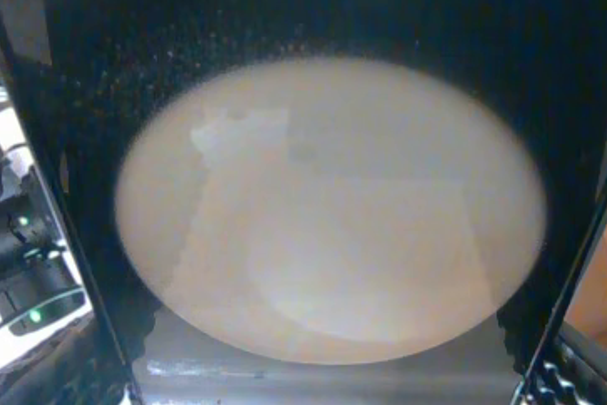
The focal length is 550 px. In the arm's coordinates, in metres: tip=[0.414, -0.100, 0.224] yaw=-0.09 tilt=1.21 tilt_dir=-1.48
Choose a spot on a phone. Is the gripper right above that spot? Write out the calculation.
Phone: at (340, 44)
Spot straight below the gripper: (329, 343)
Error right in the picture ≈ 0.020 m
Error up in the picture ≈ 0.033 m
Picture right, in the arm's axes = (cos(yaw), sin(yaw)) = (cos(-0.09), sin(-0.09)) = (0.996, -0.090)
Picture up, in the arm's axes = (-sin(yaw), cos(yaw)) = (0.090, 0.996)
Move = error right × picture right + error up × picture up = 0.020 × (0.996, -0.090) + 0.033 × (0.090, 0.996) = (0.023, 0.031) m
Target = tip + move = (0.414, -0.100) + (0.023, 0.031) = (0.437, -0.069) m
Length of the move = √(0.023² + 0.031²) = 0.039 m
Lined up (within 0.02 m)? 0.039 ≥ 0.02, so no
